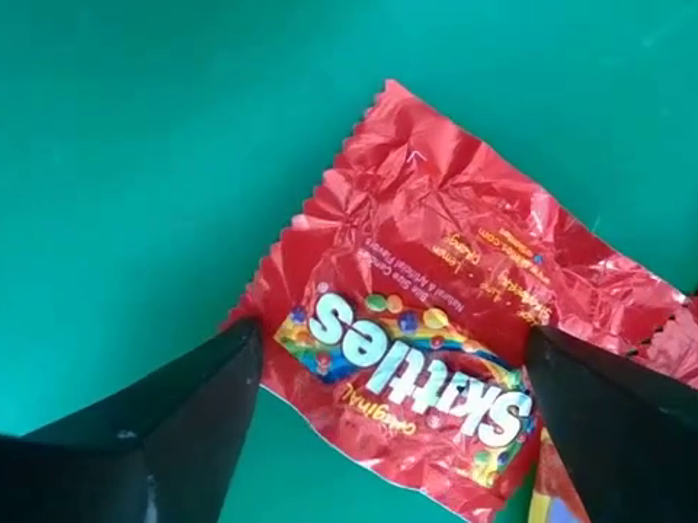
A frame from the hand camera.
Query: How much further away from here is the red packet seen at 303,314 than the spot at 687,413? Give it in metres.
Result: 0.035 meters
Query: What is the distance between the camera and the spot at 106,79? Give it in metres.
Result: 0.095 meters
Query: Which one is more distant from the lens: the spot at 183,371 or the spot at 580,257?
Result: The spot at 580,257
